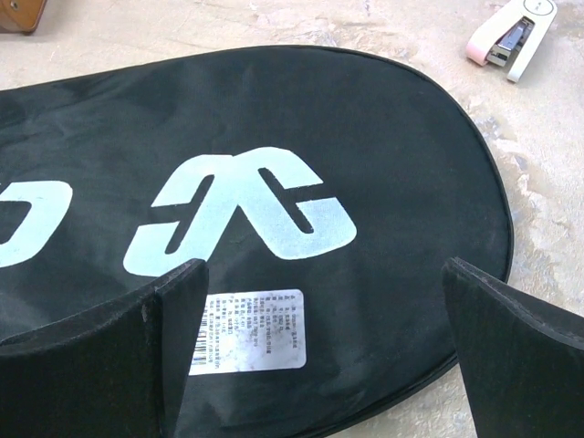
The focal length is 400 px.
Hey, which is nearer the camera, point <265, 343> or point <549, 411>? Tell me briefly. For point <265, 343> versus point <549, 411>, closer to the camera is point <549, 411>.
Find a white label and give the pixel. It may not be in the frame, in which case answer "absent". <250, 330>
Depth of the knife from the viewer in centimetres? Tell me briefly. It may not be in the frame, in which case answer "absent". absent
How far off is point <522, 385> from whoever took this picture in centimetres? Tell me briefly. The estimated depth of point <522, 385> from the camera is 8.3 centimetres.
